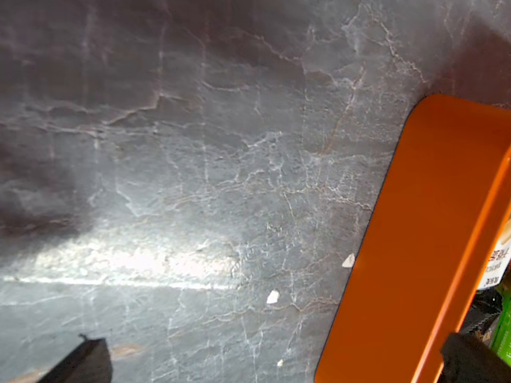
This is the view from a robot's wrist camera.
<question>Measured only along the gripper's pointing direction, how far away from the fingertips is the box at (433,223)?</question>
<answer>7.0 cm</answer>
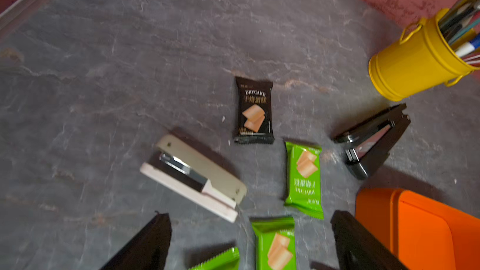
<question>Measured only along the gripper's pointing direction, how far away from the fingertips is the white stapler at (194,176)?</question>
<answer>8.7 cm</answer>
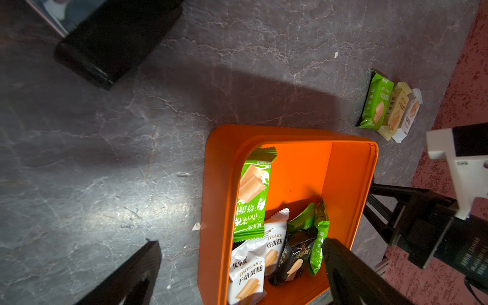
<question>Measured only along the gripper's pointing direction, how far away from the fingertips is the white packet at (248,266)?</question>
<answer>4.2 cm</answer>
